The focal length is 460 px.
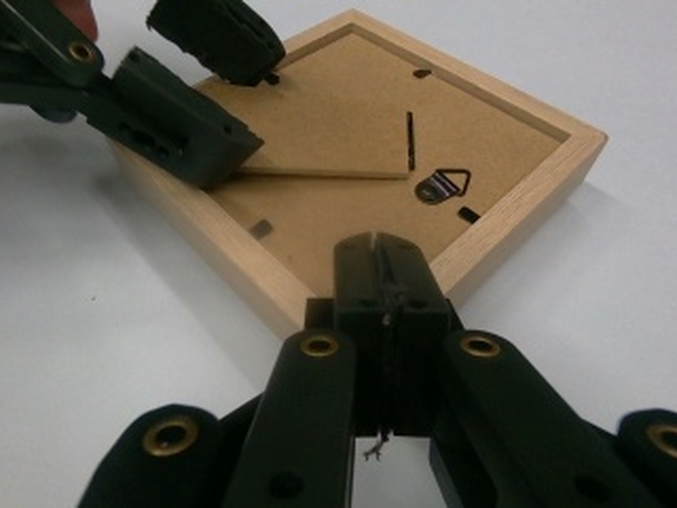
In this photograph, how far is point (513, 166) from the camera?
0.484 feet

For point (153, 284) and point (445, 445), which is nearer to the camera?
point (445, 445)

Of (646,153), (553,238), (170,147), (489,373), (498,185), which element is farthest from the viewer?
(646,153)

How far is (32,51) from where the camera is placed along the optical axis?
0.093m

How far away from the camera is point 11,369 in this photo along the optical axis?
0.133 meters

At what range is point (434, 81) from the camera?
17.5 centimetres

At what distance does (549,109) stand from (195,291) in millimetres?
135

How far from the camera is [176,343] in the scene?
5.46 inches

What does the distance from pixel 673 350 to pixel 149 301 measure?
163mm

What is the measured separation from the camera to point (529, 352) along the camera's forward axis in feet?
0.455

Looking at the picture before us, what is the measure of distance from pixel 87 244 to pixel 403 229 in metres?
0.111

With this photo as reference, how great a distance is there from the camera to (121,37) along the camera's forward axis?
0.244 meters

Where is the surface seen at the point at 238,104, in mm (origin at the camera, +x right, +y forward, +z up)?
(-35, 158, 52)

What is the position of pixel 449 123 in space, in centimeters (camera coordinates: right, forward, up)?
(3.8, 16.0, 4.5)

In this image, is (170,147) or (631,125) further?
(631,125)

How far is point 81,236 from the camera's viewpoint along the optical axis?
0.535 ft

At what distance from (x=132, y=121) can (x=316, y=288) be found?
61 mm
